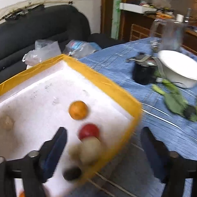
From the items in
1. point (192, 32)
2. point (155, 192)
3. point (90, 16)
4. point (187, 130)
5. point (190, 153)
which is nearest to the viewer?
point (155, 192)

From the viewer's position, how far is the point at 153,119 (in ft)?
0.713

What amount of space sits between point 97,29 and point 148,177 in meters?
1.524

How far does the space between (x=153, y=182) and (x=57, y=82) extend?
0.268m

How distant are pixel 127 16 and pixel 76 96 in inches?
38.25

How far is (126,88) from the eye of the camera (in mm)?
271

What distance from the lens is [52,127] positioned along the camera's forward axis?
0.199 m

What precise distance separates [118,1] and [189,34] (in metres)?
0.785

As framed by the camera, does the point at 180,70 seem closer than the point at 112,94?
No

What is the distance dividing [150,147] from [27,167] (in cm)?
8.4

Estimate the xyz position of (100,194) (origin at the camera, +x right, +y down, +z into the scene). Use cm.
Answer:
(0.2, 12.8, 13.3)

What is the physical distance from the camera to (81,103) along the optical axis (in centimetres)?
20.7

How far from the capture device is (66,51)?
0.800 metres

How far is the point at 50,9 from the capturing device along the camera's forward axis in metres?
0.765

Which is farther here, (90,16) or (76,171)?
(90,16)

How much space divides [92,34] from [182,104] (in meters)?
1.105

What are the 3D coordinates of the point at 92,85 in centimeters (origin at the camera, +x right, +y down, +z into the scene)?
(-1.3, -2.7, 25.7)

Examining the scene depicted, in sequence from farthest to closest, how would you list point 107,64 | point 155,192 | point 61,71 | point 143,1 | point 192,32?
point 143,1 > point 192,32 > point 107,64 > point 61,71 > point 155,192

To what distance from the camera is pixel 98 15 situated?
1248 mm

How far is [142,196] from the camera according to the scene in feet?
0.421

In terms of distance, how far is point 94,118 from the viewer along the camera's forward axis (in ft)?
0.712

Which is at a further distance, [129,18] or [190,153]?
[129,18]

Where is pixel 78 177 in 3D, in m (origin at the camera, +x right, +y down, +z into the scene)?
(-0.026, 0.100, 0.138)
